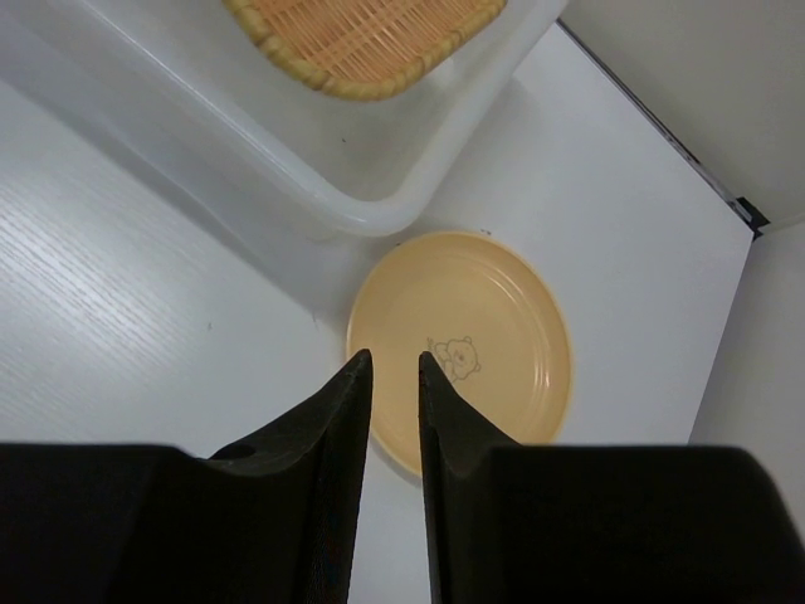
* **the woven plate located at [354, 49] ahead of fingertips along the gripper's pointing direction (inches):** 7.1
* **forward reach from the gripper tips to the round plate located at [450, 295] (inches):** 7.3
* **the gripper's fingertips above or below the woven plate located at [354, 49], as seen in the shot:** below
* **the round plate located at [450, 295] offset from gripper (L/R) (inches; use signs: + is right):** 1.4
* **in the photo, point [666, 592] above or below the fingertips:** below
